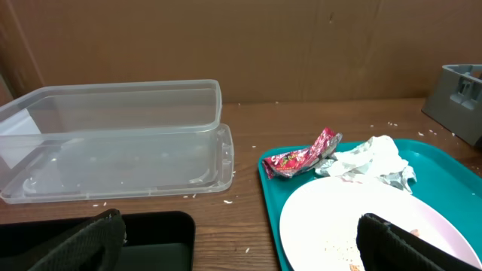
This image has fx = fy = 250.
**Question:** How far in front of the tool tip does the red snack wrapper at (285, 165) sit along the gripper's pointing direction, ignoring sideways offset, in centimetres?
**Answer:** 23.8 centimetres in the pointing direction.

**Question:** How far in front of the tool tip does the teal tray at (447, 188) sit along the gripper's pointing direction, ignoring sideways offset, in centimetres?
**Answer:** 20.6 centimetres in the pointing direction.

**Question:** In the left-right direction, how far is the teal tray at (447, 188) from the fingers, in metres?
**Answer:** Best guess: 0.293 metres right.

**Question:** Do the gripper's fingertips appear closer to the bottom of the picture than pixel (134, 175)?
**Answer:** Yes.

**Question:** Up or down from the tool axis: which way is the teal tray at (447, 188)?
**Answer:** It's down.

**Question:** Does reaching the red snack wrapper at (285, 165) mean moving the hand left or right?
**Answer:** Going by the photo, right.

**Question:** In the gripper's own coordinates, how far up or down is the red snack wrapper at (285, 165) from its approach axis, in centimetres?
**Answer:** Go 12.7 centimetres down.

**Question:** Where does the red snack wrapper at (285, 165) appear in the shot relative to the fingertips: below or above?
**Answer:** The red snack wrapper at (285, 165) appears above the fingertips in the shot.

